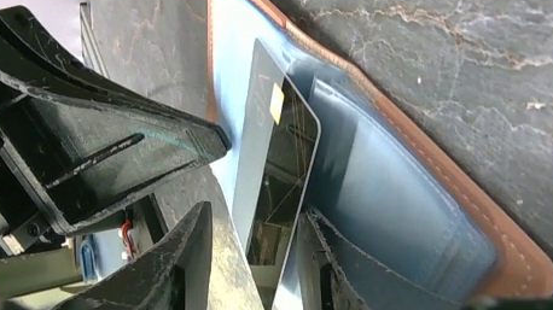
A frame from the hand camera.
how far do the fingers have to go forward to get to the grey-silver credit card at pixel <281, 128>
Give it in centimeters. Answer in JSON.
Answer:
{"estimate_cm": 2.0}
